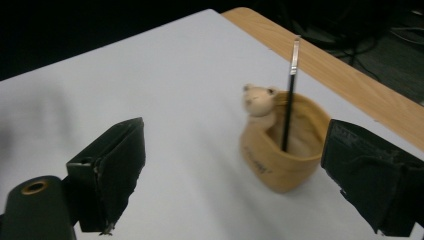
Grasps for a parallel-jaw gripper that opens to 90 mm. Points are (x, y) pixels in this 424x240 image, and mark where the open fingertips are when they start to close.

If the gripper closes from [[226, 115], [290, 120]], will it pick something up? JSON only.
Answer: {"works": true}

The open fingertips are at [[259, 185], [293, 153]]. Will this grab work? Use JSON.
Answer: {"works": true}

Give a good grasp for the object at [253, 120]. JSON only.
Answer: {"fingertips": [[241, 96], [325, 154]]}

